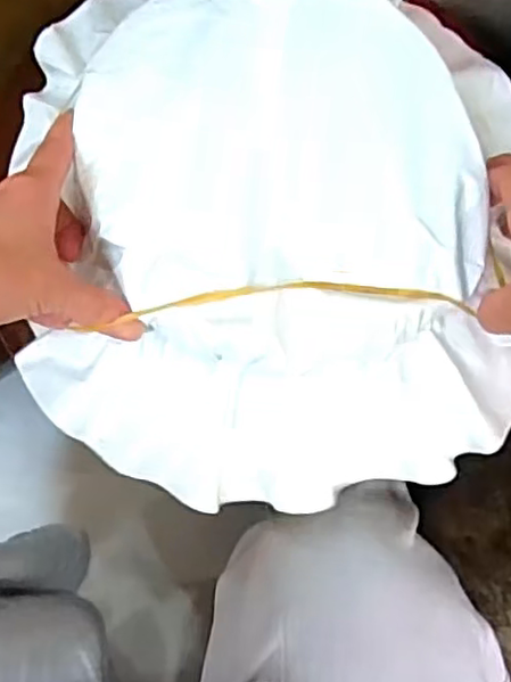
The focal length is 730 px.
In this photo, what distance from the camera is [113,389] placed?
0.35 metres

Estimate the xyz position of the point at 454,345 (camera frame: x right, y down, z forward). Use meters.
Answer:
(0.101, 0.002, 0.374)

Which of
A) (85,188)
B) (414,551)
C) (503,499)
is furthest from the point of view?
(503,499)

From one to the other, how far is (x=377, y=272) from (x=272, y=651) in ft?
0.67

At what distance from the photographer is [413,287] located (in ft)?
1.15

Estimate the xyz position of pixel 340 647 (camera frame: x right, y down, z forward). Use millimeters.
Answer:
(44, 157, 381)

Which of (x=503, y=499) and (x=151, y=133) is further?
(x=503, y=499)

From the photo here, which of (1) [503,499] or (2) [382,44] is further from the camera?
(1) [503,499]

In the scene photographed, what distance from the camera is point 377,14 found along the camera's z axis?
372mm

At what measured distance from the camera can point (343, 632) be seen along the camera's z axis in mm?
382

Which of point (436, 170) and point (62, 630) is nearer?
point (436, 170)

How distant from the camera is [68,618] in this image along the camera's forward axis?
45.2 centimetres

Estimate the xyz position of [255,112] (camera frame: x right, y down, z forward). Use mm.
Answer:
(0, -114, 363)

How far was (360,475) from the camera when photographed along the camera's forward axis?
38.7 cm

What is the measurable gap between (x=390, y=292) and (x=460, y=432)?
0.295ft

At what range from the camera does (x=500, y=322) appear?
0.34 m

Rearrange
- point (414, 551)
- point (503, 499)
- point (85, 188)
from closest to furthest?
1. point (85, 188)
2. point (414, 551)
3. point (503, 499)

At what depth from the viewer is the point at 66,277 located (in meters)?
0.32

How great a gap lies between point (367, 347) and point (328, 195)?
7.8 centimetres

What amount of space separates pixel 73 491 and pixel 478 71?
51.4cm

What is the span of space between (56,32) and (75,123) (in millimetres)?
85

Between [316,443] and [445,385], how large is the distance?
7.2 centimetres

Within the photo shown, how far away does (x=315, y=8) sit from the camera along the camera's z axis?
0.37m
